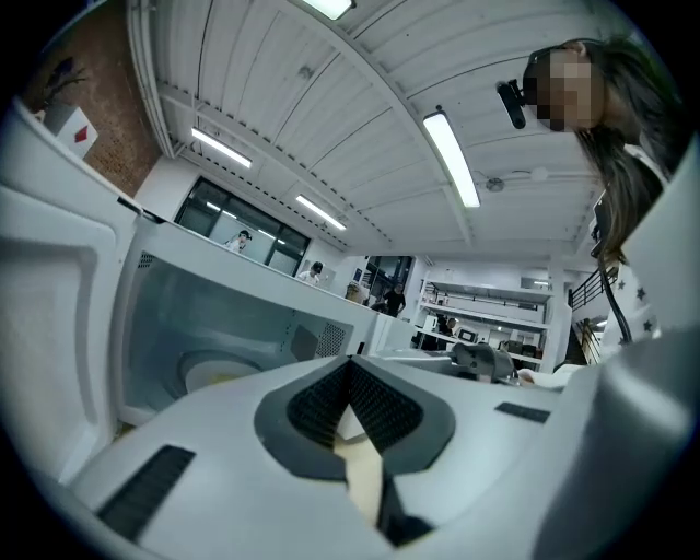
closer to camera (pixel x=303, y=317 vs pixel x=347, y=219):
pixel x=303, y=317
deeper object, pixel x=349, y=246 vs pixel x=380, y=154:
pixel x=349, y=246
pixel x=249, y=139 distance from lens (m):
1.85
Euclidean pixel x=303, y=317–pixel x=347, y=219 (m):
3.54
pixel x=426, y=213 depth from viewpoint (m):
2.68
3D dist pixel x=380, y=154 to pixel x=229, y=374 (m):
2.52
